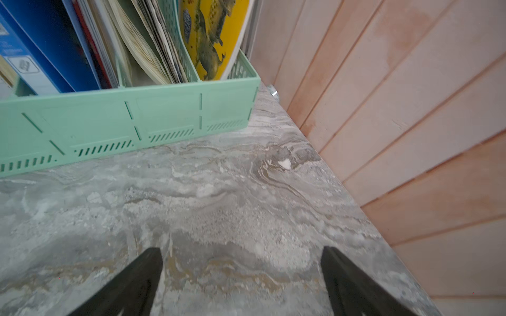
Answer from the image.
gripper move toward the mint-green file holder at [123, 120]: 14 cm to the left, 3 cm up, 13 cm forward.
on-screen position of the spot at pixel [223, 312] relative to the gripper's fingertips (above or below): Below.
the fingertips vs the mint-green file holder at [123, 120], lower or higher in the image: Lower.
